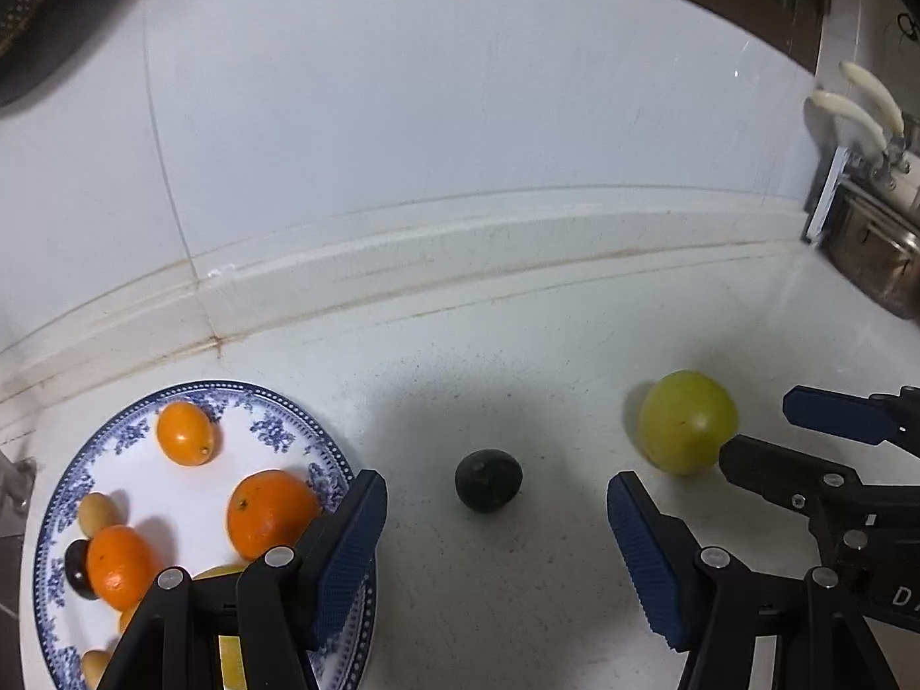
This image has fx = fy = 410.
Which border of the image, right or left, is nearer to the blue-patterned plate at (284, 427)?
left
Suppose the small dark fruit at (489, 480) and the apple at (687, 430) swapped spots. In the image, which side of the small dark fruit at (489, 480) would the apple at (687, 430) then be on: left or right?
left
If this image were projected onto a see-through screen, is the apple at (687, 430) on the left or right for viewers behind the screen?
left
